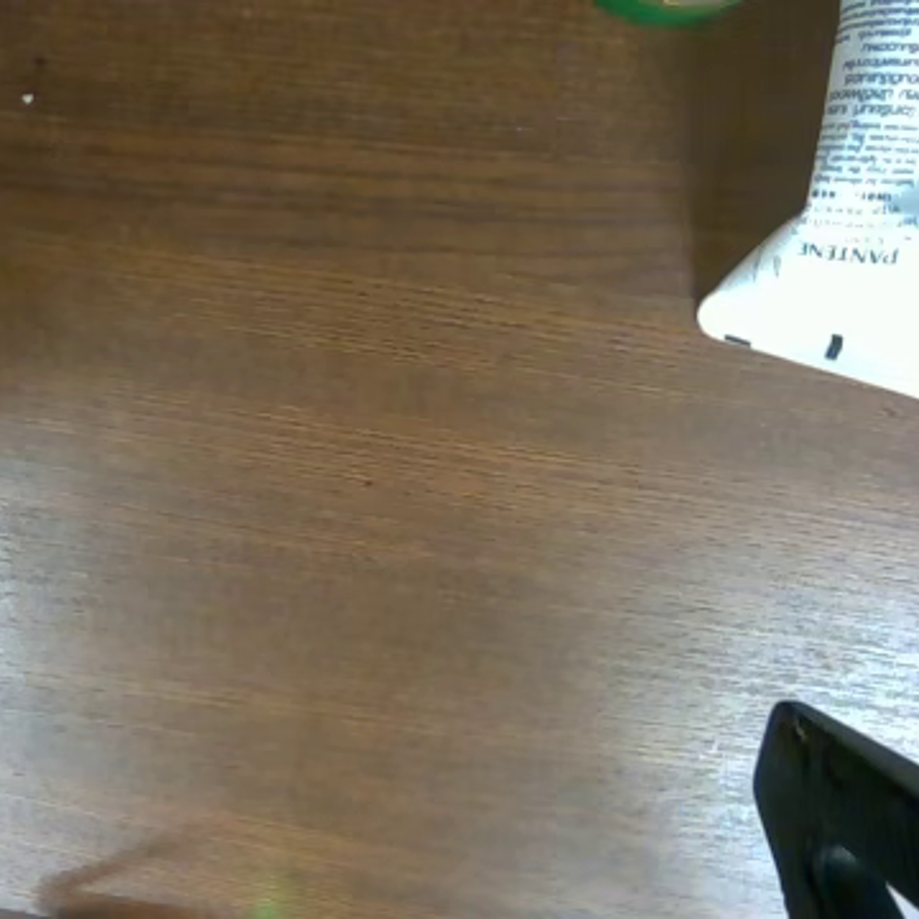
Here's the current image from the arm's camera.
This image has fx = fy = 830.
Operator: The white Pantene sachet is on the left or the right of the end effector?
Robot: From what I can see, right.
Operator: Along the direction of approach, how far does the white Pantene sachet lie ahead of the tips?
Robot: I'd say 5.2 in.
